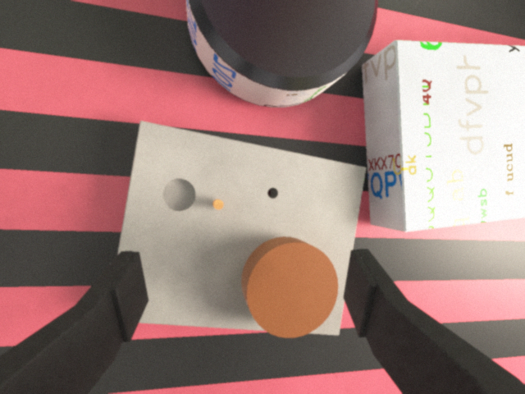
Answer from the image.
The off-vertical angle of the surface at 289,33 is 90°.
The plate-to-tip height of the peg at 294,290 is 16 mm.
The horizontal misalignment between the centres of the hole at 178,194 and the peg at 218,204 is 18 mm.
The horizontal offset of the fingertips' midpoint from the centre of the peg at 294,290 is 28 mm.
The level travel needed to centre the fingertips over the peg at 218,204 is 25 mm.
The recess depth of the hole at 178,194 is 4 mm.
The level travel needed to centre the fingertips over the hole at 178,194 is 38 mm.
